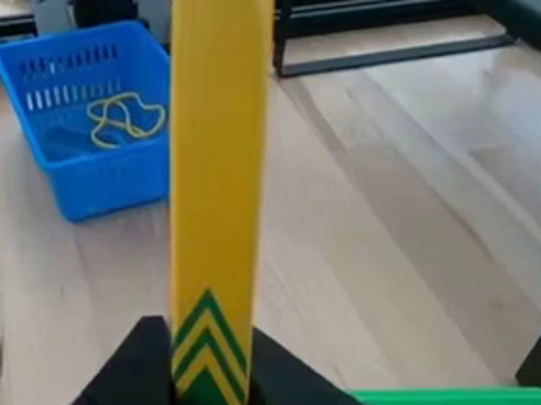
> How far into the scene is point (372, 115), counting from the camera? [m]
0.497 m.
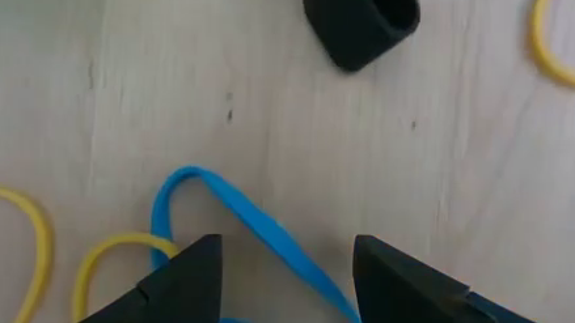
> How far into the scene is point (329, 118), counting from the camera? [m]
0.114 m.
